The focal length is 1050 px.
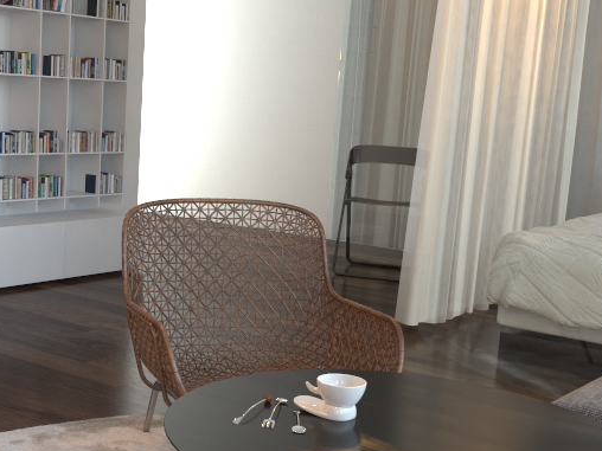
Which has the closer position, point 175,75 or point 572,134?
point 572,134

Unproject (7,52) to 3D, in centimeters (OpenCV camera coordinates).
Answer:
(-146, -86, 519)

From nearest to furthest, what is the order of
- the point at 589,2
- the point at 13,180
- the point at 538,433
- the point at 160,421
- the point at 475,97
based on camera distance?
the point at 538,433 < the point at 160,421 < the point at 589,2 < the point at 475,97 < the point at 13,180

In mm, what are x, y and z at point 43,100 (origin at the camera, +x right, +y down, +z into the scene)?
(-1397, -682, 5637)

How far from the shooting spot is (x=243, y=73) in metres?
8.27

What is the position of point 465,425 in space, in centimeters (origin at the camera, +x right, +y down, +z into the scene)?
(30, 37, 195)

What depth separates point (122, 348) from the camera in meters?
4.19

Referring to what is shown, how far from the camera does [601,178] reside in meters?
3.50

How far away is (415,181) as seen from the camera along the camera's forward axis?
385 cm

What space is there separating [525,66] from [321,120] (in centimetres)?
435

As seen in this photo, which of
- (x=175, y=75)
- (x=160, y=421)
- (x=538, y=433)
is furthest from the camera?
(x=175, y=75)

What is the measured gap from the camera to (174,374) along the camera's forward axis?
2.63m

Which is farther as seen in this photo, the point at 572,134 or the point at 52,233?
the point at 52,233

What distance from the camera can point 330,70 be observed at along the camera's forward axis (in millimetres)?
7850

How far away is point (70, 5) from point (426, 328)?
278 centimetres

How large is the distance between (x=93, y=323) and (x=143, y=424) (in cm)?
144

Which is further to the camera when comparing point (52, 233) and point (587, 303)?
point (52, 233)

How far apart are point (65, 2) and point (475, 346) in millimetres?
2996

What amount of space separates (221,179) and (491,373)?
196 inches

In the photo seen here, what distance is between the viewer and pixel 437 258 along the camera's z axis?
12.5 ft

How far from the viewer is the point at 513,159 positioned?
12.0ft

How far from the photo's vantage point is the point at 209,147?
8.51 meters

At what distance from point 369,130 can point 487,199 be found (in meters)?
0.53
